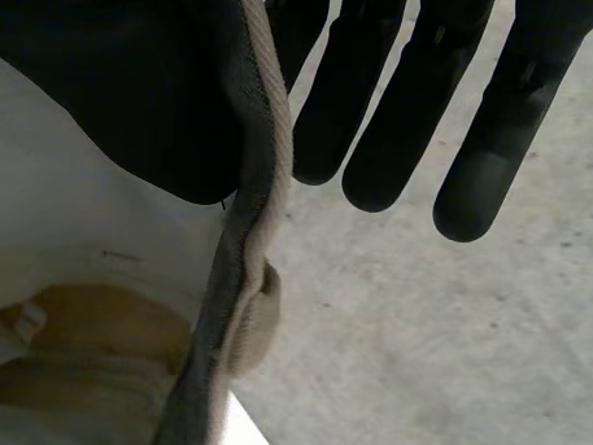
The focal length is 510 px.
Q1. Would you say point (454, 149) lies more than 100 cm from where the camera is?
A1. no

Q2. How distant is point (579, 196) from point (485, 375)? Measure in cm.
A2. That's roughly 20.3 cm.

Q3. What distance separates point (454, 149) from point (539, 156)? Measure in cm.
A3. Approximately 8.4 cm.

Q4. For this image, determine the depth of point (539, 156). Measure in cm.
A4. Roughly 51.6 cm.

Q5. For this image, is point (485, 375) less than 29 cm away from the camera?
A5. no

Q6. Along the viewing direction, how far away is point (579, 196)? Measure in cm.
A6. 50.4 cm from the camera.

Q7. Let me know whether point (315, 270) is farther from the camera than 35 cm.
A7. yes

Q8. What's the depth to point (249, 392)? Measure in cm.
A8. The depth is 55.6 cm.

